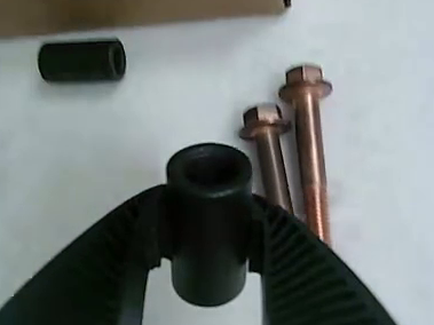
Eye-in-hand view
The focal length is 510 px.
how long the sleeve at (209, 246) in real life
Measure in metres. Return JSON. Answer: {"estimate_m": 0.043}
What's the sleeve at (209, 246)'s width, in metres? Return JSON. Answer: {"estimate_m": 0.020}
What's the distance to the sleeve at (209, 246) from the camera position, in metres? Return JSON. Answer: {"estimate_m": 0.122}
